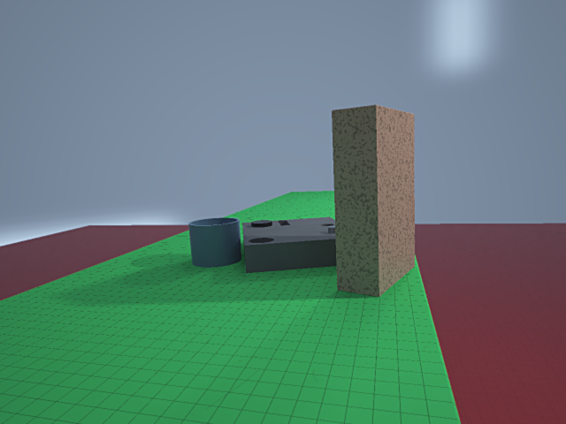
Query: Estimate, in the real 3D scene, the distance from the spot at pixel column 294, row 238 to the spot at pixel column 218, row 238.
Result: 4.6 inches
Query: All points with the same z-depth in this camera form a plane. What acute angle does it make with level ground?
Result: 82°
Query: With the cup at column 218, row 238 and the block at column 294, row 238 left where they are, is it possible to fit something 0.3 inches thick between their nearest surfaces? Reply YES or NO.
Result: NO
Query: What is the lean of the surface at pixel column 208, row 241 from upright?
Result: 0°
